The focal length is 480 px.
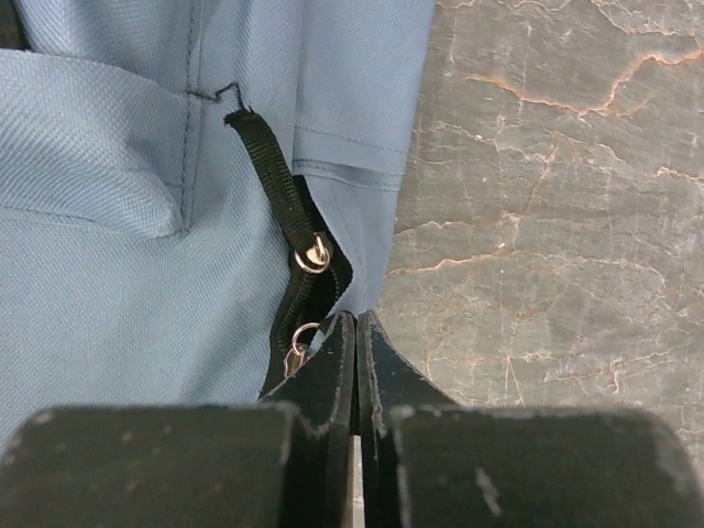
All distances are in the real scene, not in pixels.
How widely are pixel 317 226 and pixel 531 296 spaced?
15.0cm

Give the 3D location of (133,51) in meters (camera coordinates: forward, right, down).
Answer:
(0.147, -0.067, -0.065)

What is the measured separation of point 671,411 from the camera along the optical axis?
292 millimetres

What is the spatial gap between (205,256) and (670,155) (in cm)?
25.5

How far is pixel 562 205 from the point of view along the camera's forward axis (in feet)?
0.85

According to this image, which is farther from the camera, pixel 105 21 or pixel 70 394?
pixel 70 394

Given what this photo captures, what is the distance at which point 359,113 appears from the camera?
7.07 inches

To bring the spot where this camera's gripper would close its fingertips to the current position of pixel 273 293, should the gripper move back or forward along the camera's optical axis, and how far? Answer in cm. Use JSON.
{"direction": "forward", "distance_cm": 2.5}

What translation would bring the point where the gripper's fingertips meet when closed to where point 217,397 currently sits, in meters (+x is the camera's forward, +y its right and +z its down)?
(0.030, -0.053, 0.033)

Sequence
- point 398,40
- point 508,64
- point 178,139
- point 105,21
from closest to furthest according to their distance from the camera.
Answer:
point 105,21
point 178,139
point 398,40
point 508,64

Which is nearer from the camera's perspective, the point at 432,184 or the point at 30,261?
the point at 30,261

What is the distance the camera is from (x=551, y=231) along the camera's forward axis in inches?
10.24

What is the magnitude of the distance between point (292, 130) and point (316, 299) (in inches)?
2.39

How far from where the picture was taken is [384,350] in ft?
0.35

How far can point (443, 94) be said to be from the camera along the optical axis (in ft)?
0.79

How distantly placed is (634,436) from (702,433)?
0.35 m

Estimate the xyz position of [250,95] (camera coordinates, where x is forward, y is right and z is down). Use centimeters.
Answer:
(16.4, -3.5, -5.8)

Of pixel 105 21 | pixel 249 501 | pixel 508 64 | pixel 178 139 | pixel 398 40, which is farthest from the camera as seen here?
pixel 508 64

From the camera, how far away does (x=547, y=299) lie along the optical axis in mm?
267

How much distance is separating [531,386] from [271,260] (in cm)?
18.5

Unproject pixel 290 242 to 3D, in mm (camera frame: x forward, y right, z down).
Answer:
(168, -21, -8)

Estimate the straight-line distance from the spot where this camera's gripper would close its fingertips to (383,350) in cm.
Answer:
4.3

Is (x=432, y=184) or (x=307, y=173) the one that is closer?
(x=307, y=173)

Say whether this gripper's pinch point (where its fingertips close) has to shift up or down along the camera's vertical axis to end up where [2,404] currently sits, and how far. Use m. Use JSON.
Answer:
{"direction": "down", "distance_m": 0.035}

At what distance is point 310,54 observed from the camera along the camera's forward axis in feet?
0.57

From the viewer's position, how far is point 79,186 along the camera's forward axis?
149mm
